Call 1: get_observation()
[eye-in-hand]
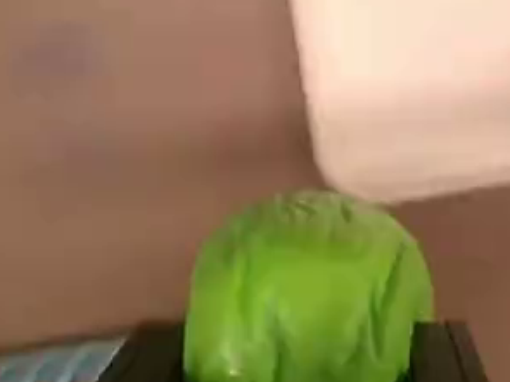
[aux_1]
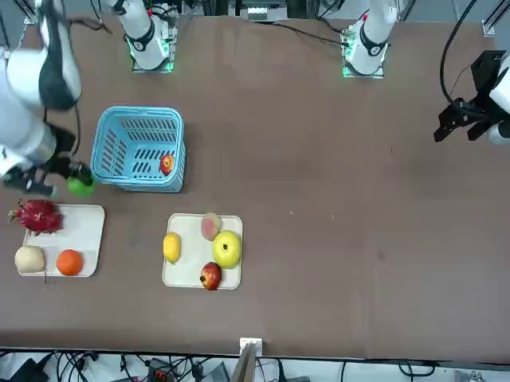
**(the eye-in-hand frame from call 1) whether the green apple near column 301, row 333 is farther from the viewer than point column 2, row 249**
no

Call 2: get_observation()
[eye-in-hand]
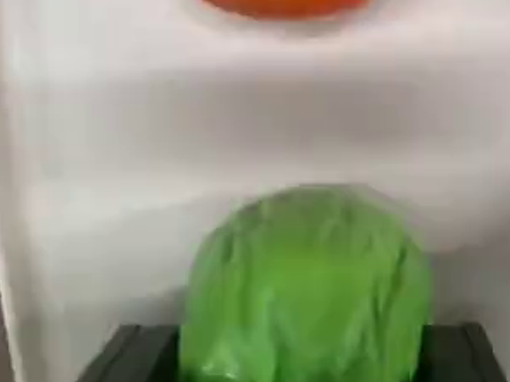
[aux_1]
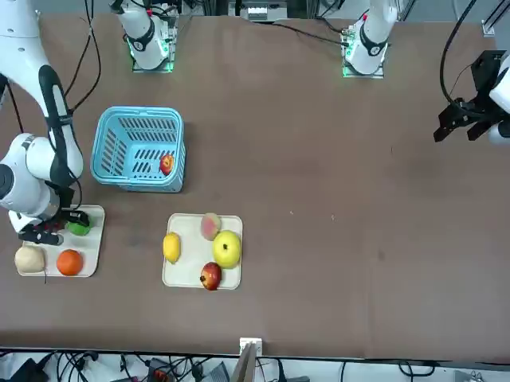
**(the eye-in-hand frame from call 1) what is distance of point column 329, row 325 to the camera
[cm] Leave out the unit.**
12.4

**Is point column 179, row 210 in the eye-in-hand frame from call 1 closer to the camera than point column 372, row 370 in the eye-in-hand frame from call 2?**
no

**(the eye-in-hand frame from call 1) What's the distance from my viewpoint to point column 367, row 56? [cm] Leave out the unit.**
35.6

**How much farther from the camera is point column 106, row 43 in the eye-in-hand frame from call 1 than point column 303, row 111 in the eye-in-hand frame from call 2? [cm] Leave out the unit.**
17.1

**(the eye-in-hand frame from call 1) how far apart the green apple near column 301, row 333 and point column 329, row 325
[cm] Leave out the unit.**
0.5

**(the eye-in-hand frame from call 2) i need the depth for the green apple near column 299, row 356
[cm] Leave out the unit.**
12.6

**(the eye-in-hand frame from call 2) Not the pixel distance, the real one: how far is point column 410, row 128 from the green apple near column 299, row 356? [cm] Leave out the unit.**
8.9

